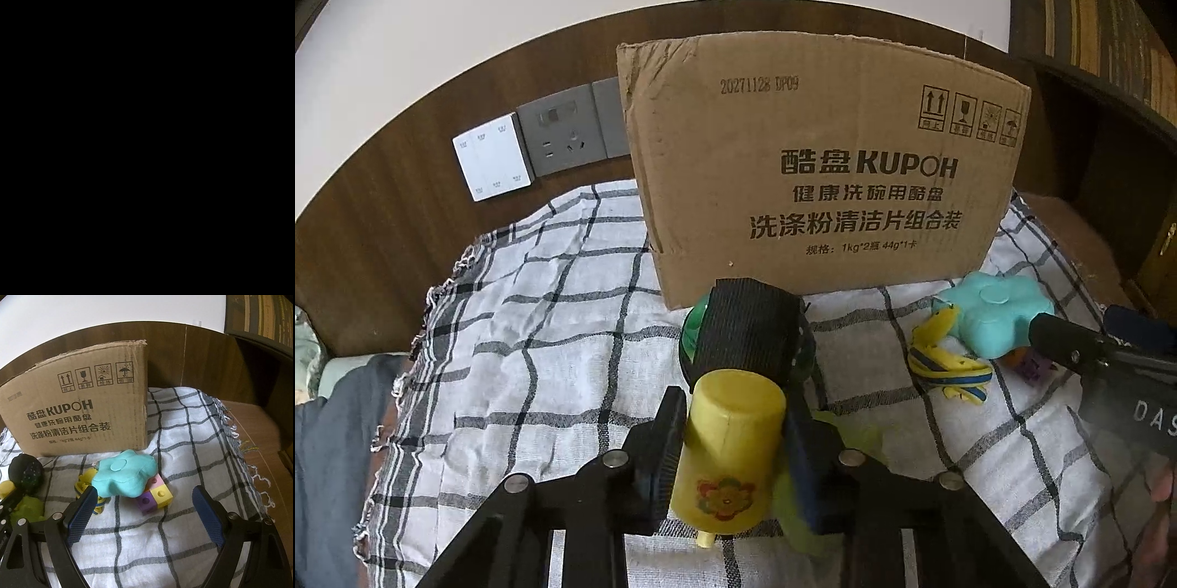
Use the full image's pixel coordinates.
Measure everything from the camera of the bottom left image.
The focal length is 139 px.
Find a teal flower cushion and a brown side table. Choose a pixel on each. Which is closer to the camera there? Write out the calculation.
Teal flower cushion: pixel (124, 475), depth ≈ 13.6 cm
Brown side table: pixel (255, 435), depth ≈ 26.2 cm
Compare the depths: 13.6 < 26.2
Closer: teal flower cushion
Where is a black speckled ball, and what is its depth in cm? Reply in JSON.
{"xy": [26, 472], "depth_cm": 13.5}
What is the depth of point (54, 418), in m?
0.15
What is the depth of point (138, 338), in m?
0.23
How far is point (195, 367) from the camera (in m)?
0.29
